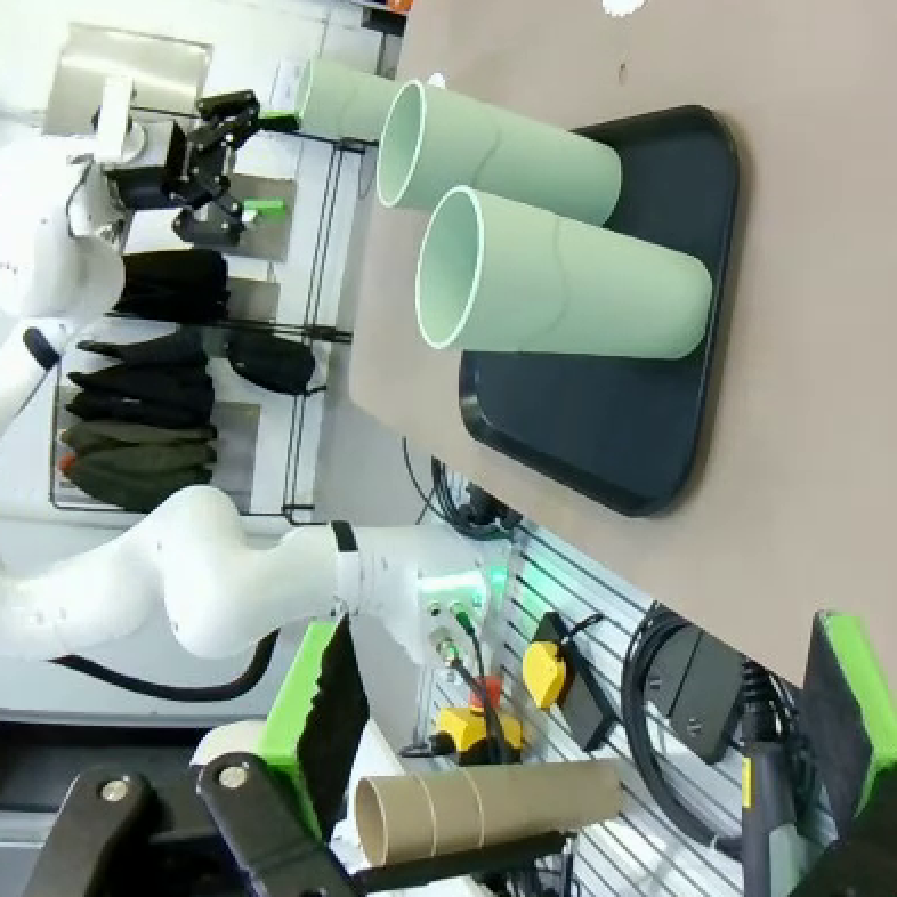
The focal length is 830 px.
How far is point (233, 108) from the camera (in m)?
0.681
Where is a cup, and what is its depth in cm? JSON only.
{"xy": [516, 277], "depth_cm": 40.5}
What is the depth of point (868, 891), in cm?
8.3
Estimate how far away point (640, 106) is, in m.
0.569
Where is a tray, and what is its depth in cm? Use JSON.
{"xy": [608, 425], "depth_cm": 56.9}
